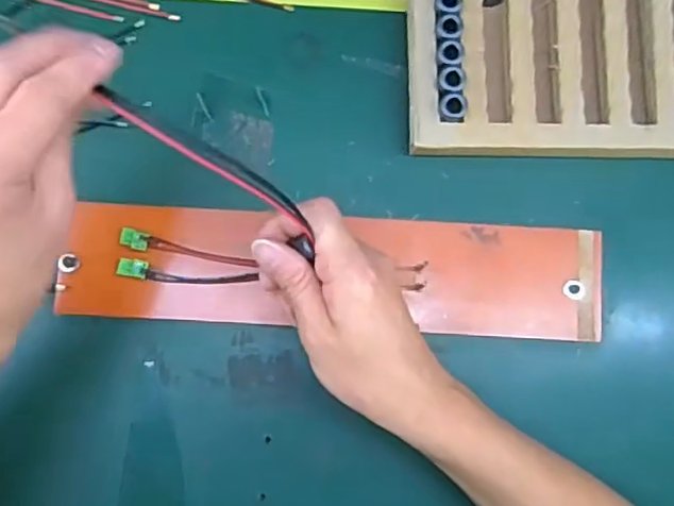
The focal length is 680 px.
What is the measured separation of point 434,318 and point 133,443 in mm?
207

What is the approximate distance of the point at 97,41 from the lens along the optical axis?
311 mm

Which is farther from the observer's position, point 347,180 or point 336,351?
point 347,180

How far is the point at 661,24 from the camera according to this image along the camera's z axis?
0.439m

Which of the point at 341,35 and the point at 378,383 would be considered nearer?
the point at 378,383

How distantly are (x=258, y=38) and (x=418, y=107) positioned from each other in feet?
0.393

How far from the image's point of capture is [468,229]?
0.438 m

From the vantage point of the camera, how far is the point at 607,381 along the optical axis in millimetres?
446

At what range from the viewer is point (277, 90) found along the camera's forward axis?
1.494 ft

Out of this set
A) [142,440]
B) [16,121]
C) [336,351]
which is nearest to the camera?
[16,121]

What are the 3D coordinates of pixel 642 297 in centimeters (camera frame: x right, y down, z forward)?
(20.1, 2.9, 44.5)

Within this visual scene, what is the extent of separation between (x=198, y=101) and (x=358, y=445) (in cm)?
24.8

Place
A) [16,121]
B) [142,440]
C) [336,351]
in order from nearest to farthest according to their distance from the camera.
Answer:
[16,121], [336,351], [142,440]

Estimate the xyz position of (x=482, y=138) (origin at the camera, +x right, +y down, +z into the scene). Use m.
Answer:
(0.092, -0.072, 0.428)

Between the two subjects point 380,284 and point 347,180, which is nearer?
point 380,284

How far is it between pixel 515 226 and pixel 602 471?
17.2 cm

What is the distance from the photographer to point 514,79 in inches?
17.15

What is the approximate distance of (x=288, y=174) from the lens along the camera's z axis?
452 mm

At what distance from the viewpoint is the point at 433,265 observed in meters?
0.434

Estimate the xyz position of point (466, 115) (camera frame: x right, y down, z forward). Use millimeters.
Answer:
(82, -88, 431)

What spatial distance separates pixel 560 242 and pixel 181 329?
0.252m

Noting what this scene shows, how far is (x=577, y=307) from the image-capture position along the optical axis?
17.01 inches

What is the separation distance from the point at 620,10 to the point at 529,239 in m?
0.161
